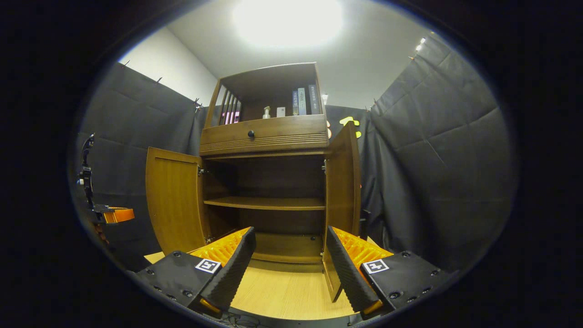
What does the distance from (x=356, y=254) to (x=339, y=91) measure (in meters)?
1.79

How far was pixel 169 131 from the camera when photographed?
0.85 m

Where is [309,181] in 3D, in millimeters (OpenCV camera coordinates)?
(103, 95, 871)

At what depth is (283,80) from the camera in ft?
2.28

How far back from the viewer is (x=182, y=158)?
453 millimetres

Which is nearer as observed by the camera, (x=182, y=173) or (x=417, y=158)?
(x=182, y=173)

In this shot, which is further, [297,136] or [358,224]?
[297,136]

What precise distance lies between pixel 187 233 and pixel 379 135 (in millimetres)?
1531

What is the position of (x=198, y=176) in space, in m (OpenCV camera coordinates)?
(-0.404, 0.044, 0.539)

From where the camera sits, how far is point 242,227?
88.8cm

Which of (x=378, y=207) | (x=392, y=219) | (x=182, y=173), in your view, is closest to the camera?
(x=182, y=173)

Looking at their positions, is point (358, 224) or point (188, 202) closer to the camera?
point (358, 224)

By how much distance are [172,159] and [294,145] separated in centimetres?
46.7

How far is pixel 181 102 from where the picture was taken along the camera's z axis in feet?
3.00

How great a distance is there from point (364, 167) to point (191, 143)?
5.182 ft

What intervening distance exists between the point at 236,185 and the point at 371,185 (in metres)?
1.10

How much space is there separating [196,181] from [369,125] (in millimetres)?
1525

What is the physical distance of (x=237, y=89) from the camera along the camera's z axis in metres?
0.74

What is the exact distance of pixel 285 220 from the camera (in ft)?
2.90

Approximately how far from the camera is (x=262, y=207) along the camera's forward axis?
1.726ft

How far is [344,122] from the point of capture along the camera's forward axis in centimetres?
132.3

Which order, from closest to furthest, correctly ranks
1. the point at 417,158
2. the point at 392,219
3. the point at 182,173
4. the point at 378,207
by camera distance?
the point at 182,173, the point at 417,158, the point at 392,219, the point at 378,207

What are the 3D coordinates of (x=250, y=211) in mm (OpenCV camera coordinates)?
(-278, 330, 899)
